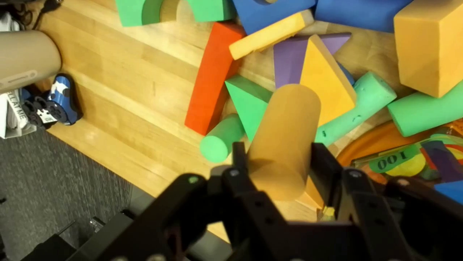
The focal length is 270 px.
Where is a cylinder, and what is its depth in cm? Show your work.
Pixel: (279, 153)
Opposite edges: (254, 136), (310, 146)
Size in pixels = sqrt((310 - 254)**2 + (146 - 136)**2) = 57 px
Actual size ~ 3.5 cm
Depth = focal length * actual size / size in pixels = 270 * 3.5 / 57 = 16.6 cm
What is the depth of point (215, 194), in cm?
11.5
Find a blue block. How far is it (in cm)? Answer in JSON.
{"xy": [364, 13], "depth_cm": 24.3}
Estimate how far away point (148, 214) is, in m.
0.094
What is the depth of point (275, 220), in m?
0.086
